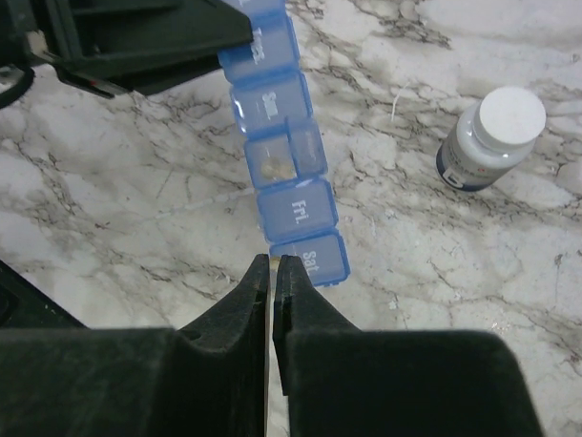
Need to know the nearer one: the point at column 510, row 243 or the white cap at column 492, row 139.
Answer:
Should be the white cap at column 492, row 139.
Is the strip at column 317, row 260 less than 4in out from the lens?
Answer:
Nope
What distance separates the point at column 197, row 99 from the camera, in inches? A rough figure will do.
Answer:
14in from the camera.
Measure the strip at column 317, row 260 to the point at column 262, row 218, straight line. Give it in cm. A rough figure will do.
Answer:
Estimated: 4cm.
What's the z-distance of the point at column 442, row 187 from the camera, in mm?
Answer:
The point at column 442, row 187 sits about 306mm away.
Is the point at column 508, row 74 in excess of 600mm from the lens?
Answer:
Nope
